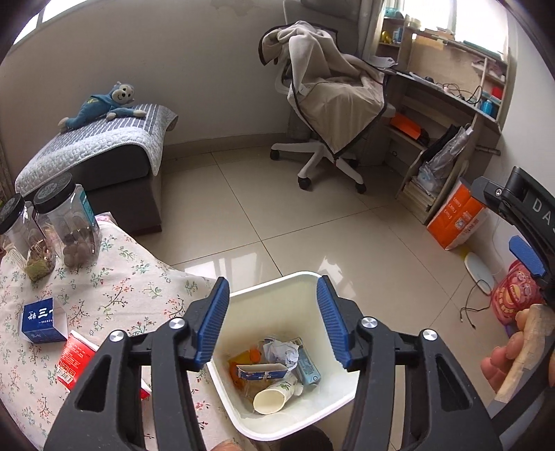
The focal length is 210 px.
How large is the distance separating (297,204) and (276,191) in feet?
0.407

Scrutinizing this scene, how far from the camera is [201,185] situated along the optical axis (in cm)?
93.5

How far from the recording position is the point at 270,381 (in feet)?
1.238

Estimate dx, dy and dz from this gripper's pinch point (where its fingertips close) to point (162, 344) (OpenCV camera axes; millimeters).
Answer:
(-39, 6, -71)

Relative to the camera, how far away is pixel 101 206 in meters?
0.509

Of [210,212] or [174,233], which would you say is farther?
[210,212]

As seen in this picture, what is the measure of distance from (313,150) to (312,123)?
1.373ft

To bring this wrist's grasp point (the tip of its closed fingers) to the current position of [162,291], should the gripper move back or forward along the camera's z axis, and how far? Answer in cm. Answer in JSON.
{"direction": "forward", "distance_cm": 16.1}

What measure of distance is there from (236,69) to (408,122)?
3.528 feet

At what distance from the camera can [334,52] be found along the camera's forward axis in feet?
2.083

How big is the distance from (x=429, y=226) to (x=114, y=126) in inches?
56.01

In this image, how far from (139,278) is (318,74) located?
3.022 ft

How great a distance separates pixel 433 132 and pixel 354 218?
864mm

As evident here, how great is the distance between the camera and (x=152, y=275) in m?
0.310

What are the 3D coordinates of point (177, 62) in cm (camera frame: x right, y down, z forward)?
(-47.7, -83.4, 74.5)

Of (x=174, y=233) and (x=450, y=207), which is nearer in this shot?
(x=174, y=233)

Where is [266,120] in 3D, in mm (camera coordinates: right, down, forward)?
(-40, -685, 1225)

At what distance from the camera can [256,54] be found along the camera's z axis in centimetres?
88.3

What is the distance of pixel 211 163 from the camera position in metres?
1.089

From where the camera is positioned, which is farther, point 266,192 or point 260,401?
point 266,192

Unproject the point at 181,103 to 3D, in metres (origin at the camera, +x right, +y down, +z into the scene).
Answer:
(-0.487, -0.670, 0.914)

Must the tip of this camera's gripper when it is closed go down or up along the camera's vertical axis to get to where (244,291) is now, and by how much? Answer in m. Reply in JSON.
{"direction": "down", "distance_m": 0.058}

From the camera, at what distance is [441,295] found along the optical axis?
0.645 metres

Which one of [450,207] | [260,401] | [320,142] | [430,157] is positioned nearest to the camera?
[260,401]

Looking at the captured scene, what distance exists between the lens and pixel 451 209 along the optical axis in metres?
0.772

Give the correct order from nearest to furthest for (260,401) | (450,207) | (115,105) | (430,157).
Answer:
(260,401) → (115,105) → (450,207) → (430,157)

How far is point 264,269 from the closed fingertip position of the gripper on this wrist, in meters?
0.545
